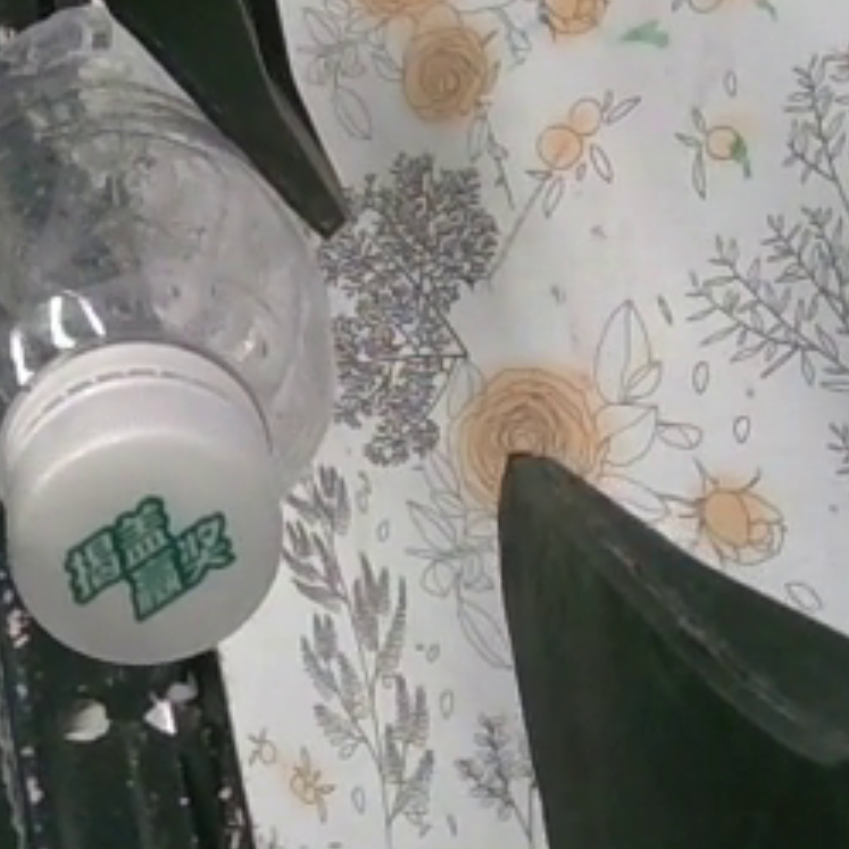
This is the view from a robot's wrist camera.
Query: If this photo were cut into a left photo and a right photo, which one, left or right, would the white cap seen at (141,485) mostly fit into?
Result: Left.
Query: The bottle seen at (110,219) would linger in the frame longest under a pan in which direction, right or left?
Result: Left.
